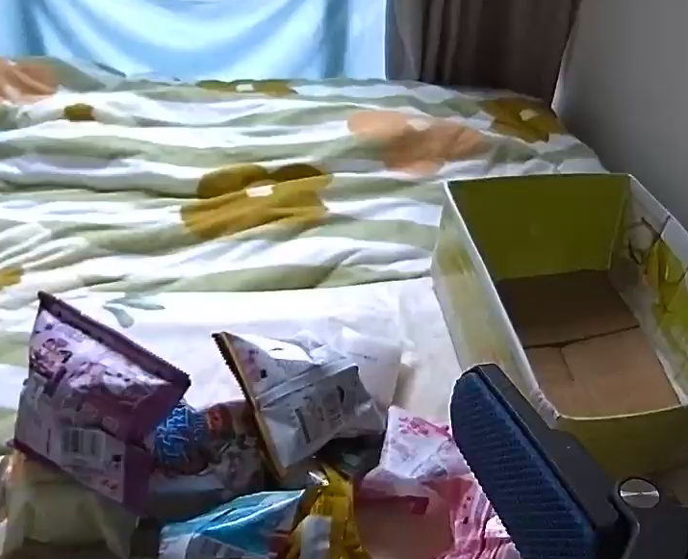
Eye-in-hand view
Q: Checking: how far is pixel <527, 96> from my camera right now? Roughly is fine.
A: Roughly 1.58 metres.
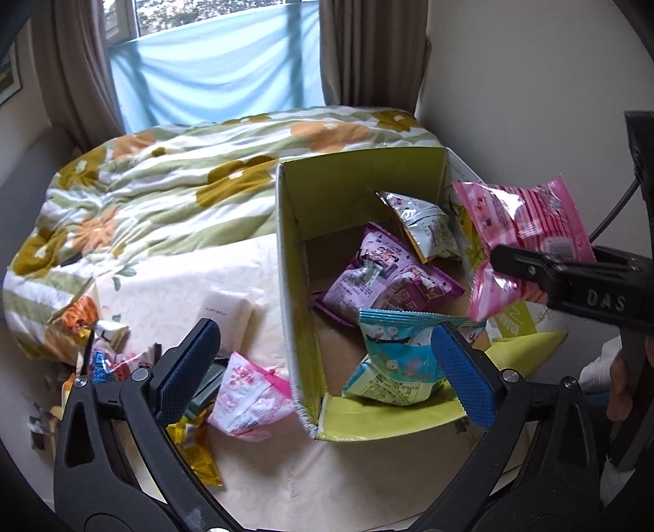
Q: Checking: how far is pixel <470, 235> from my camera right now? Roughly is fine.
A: Roughly 0.31 metres.
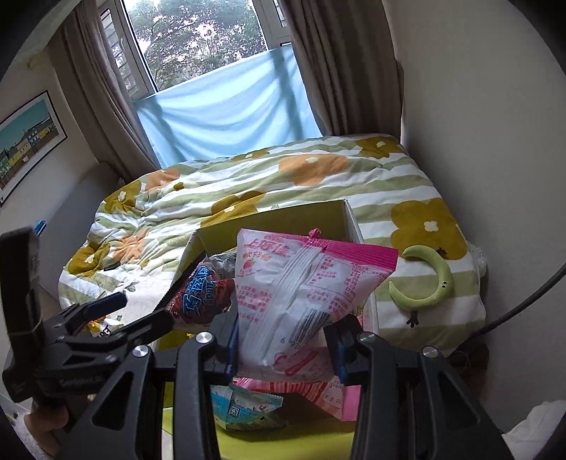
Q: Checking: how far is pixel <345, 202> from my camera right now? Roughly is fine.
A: Roughly 0.29 metres.
